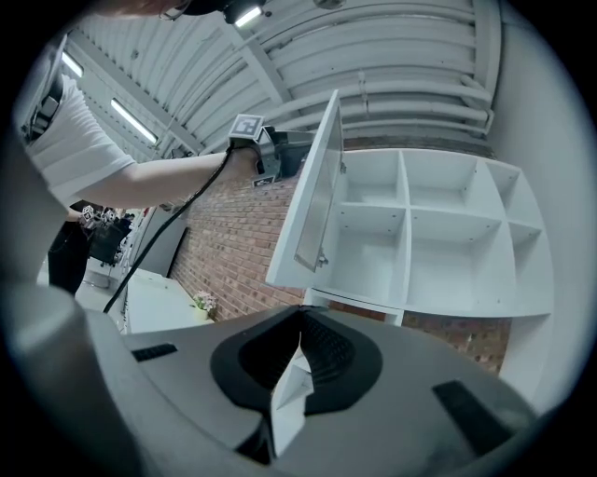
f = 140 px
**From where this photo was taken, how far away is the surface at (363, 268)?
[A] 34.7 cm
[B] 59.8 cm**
B

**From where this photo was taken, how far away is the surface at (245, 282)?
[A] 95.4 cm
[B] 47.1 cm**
A

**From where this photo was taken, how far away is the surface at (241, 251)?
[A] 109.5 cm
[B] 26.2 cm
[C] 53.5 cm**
A

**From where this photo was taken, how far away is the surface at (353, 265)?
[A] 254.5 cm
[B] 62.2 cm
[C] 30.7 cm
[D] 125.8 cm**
B

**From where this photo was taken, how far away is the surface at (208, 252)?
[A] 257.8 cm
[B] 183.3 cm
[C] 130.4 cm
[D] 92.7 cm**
C

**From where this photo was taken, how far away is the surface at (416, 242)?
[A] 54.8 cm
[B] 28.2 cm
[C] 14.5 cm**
A

